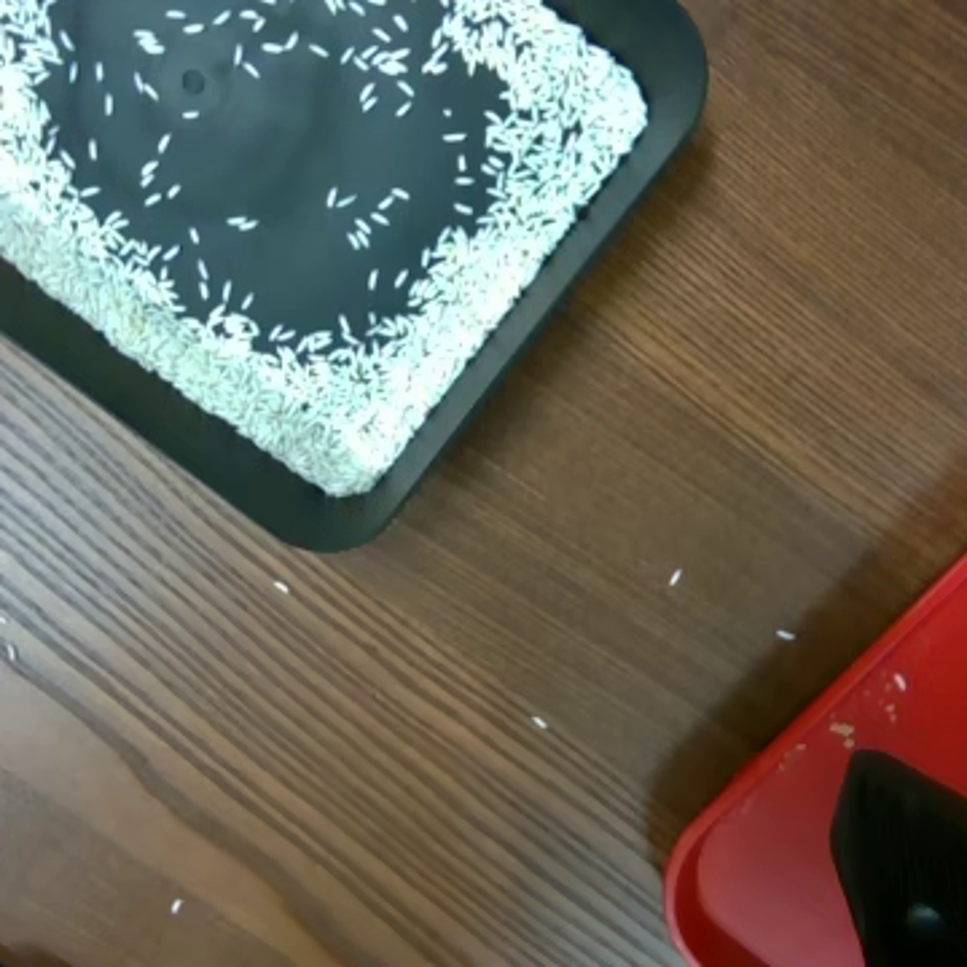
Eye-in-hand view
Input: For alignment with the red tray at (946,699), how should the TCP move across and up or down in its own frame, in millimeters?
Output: 184 mm to the right, then 128 mm down.
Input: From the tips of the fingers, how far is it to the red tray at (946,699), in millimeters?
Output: 281 mm.
